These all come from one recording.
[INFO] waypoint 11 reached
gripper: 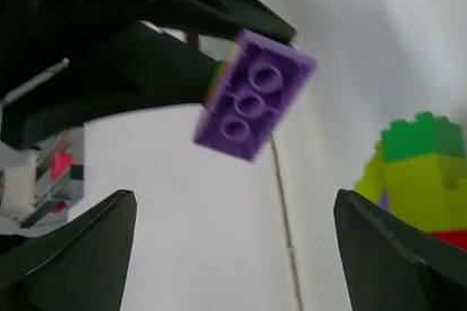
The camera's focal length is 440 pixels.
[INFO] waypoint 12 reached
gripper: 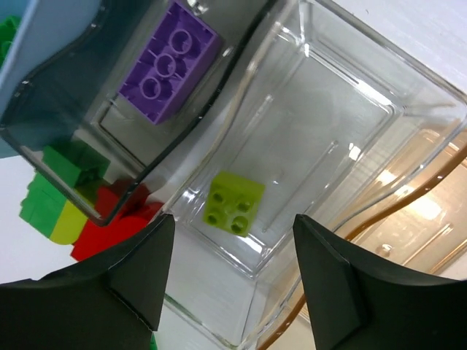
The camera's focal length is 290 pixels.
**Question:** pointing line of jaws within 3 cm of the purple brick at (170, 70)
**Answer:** no

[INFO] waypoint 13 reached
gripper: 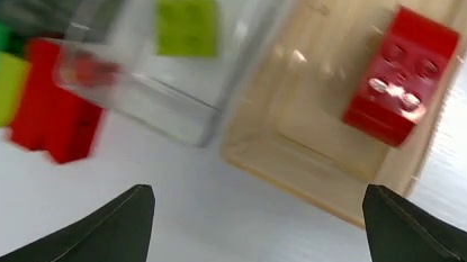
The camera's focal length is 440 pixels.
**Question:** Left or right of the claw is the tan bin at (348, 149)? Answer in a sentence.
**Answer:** Relative to my fingers, the tan bin at (348, 149) is on my right.

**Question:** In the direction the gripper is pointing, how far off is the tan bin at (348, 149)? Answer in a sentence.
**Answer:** Moving straight along its axis, the tool tip reaches the level of the tan bin at (348, 149) after 7.3 cm.

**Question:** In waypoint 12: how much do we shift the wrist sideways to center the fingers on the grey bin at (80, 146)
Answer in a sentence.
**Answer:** In the left-right direction, the grey bin at (80, 146) is displaced from the claw by 11.1 cm to the left.

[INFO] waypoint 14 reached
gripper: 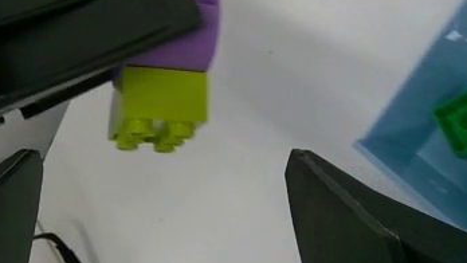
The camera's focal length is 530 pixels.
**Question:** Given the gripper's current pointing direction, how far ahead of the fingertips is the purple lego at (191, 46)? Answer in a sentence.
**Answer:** The axial distance from the jaws to the purple lego at (191, 46) is 5.1 cm.

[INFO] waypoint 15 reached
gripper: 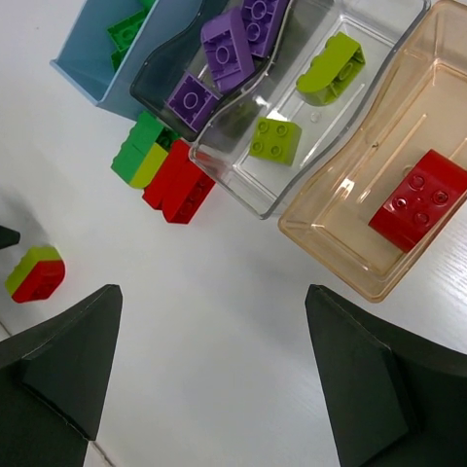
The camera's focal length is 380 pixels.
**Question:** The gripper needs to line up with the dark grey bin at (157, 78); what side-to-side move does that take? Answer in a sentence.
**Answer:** In the left-right direction, the dark grey bin at (157, 78) is displaced from the claw by 4.9 cm to the left.

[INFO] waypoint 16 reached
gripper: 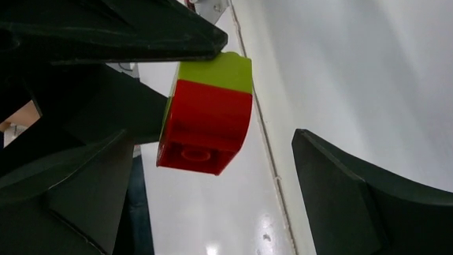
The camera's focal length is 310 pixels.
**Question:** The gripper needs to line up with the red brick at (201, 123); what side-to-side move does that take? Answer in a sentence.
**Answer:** Measured left/right from the fingertips, the red brick at (201, 123) sits 0.4 cm to the left.

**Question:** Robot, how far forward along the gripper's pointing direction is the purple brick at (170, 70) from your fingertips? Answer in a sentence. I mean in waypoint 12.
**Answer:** The gripper's remaining advance to be level with the purple brick at (170, 70) is 7.8 cm.

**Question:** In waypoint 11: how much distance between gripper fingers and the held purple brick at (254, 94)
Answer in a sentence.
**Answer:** The held purple brick at (254, 94) sits 5.5 cm from the gripper's fingertips.

